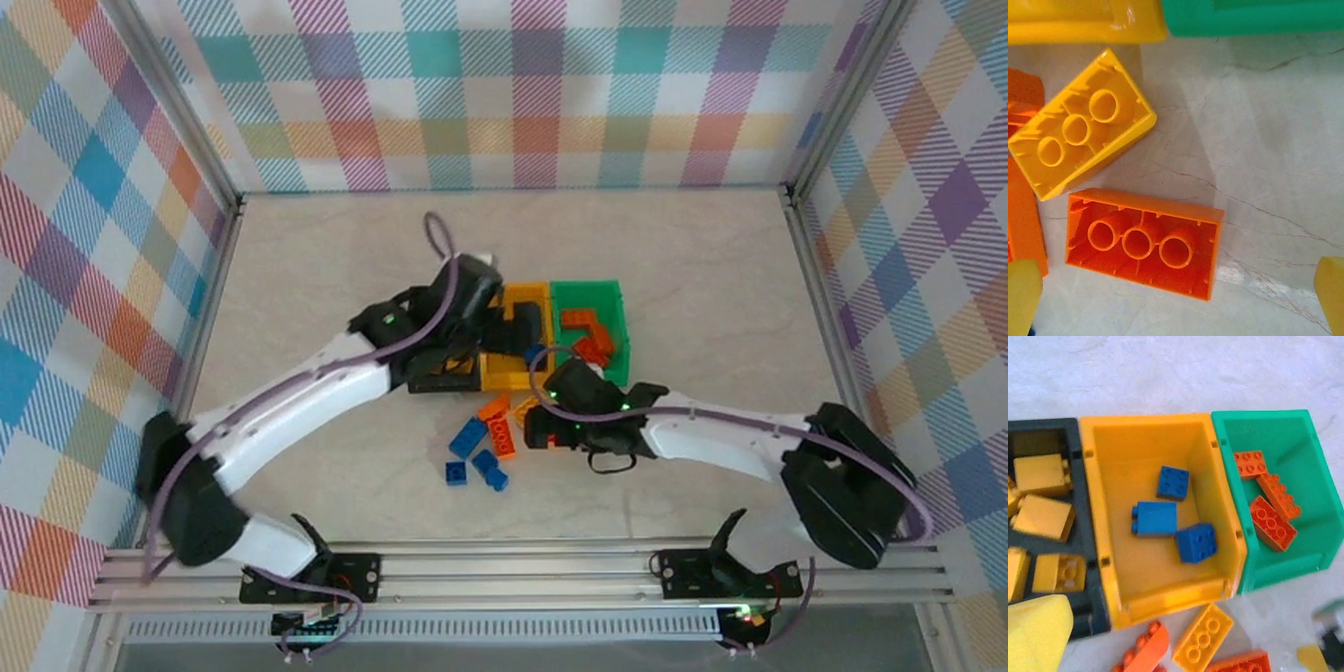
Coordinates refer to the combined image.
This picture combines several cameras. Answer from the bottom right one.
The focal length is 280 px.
How much farther forward along the gripper's pointing direction is the green bin @ 1322,483 than the fingertips, in cm?
20.8 centimeters
Before approaching the black bin @ 1074,430, how far must I move horizontally and vertically to be lined up, in cm?
10.9 centimeters to the left, then 2.9 centimeters up
The black bin @ 1074,430 — how far ahead of the fingertips along the approach axis, in cm?
16.1 centimeters
how far in front of the tool tip is the yellow bin @ 1126,423, along the approach
Give it in cm.
17.9 centimeters
Q: how far are the fingertips from the yellow brick @ 1202,636, in cm?
20.0 centimeters
side-to-side offset of the yellow bin @ 1126,423 from fingertips
Give it in cm.
7.0 centimeters to the left
